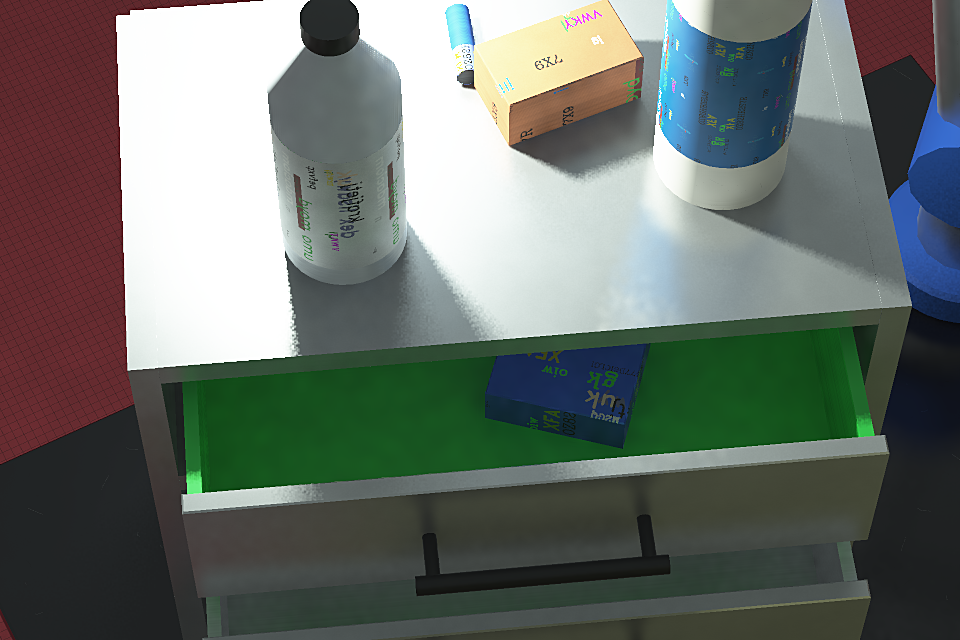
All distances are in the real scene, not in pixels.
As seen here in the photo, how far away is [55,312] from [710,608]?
157.4 centimetres

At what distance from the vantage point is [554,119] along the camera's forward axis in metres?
1.536

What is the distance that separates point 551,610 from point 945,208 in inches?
22.85

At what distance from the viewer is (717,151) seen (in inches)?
57.82

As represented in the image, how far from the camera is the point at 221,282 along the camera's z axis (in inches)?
58.54

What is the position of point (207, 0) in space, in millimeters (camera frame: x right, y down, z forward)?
(-327, -383, 3218)

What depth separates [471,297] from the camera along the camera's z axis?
148.2 cm

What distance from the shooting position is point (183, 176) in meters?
1.526

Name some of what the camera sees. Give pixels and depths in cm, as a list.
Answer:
- bottle [338,148]: 138.0 cm

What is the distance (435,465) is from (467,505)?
0.354ft

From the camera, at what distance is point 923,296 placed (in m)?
2.043

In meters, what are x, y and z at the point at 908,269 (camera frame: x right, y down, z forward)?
(0.327, -0.038, 2.044)

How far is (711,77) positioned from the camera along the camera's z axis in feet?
4.650

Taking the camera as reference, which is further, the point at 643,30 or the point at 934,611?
the point at 934,611

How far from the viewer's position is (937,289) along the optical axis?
2.035 meters

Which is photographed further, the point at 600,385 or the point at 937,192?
the point at 937,192

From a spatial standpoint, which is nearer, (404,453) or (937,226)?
(404,453)

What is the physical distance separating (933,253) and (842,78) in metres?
0.508
